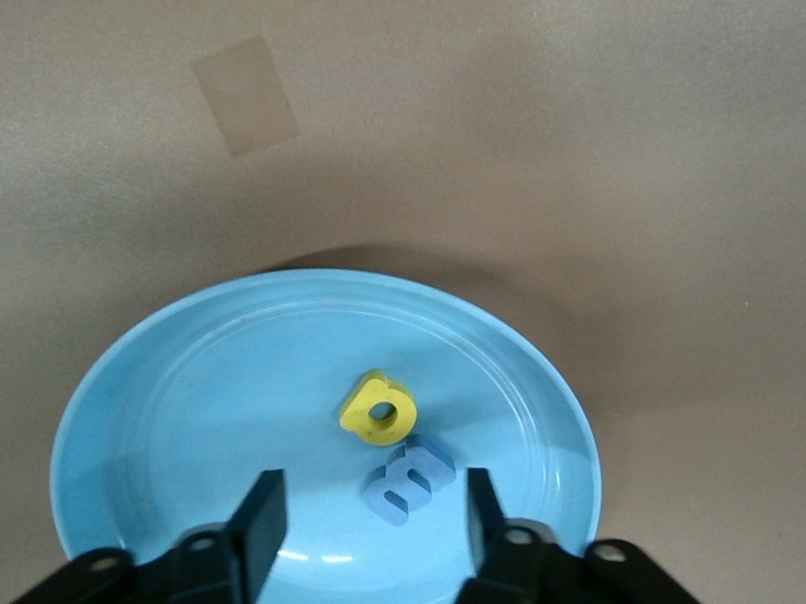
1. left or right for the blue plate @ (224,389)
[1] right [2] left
[2] left
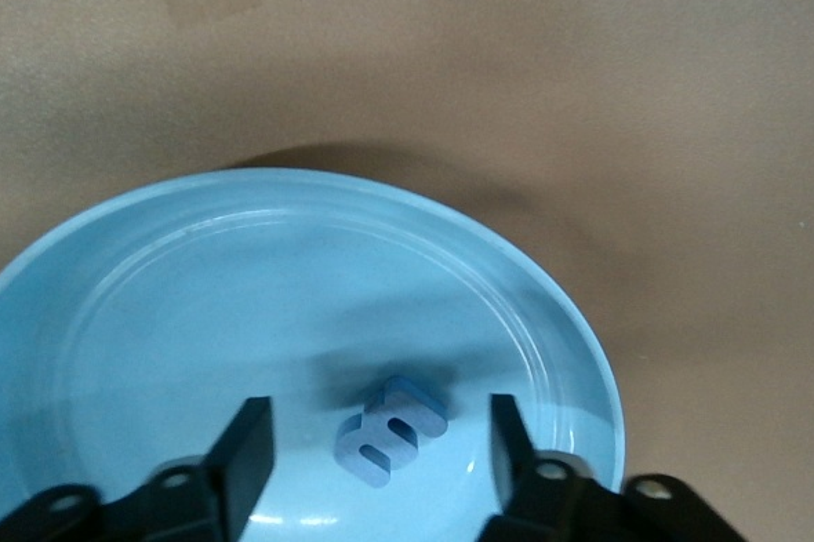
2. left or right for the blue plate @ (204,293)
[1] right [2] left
[2] left
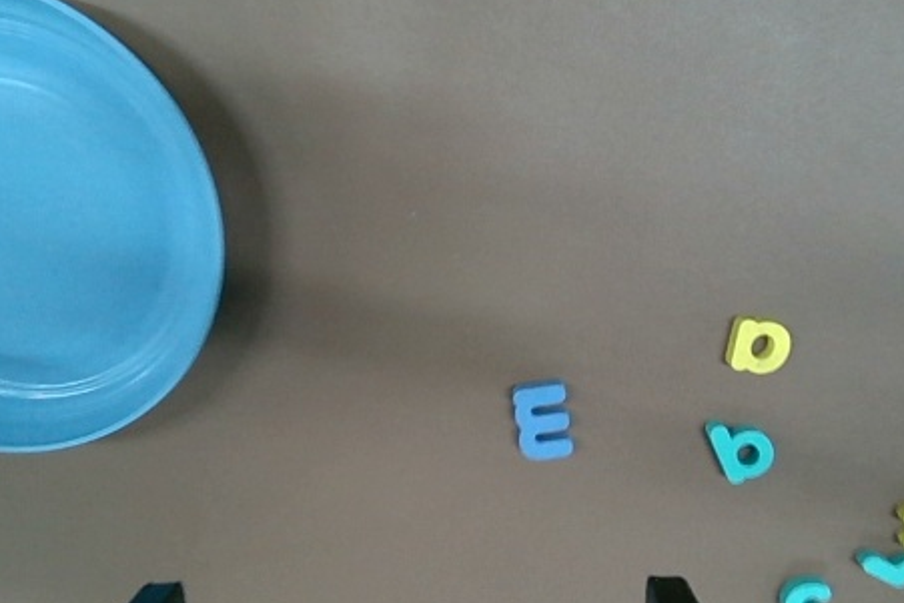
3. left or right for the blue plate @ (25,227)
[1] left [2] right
[1] left
